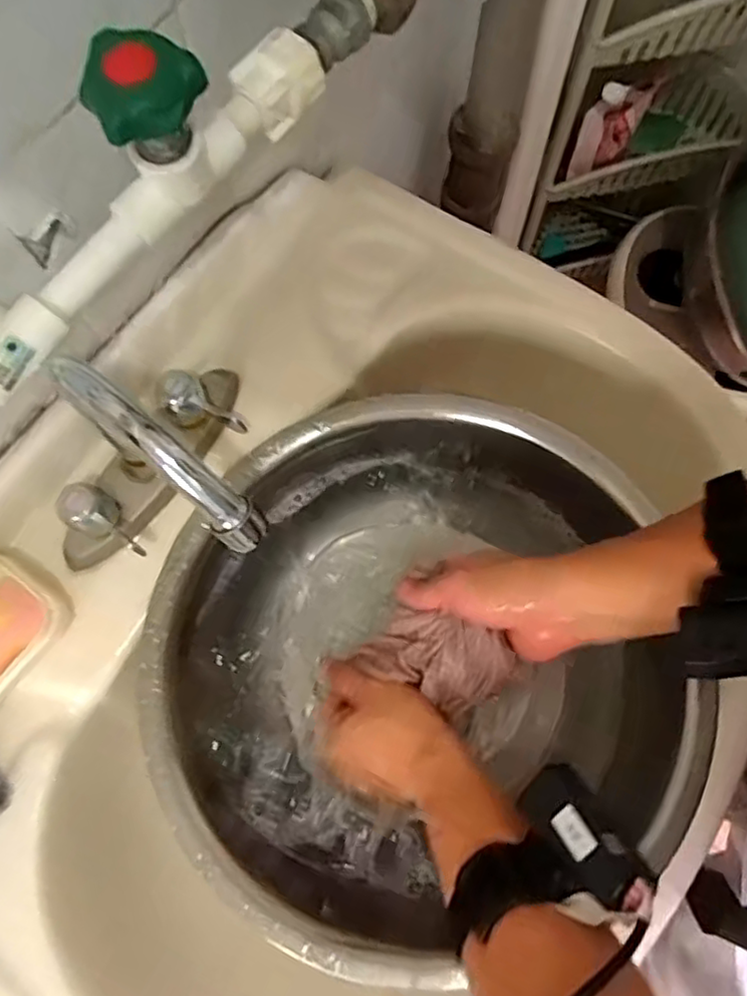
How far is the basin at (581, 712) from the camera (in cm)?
50.4
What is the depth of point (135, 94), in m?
0.29
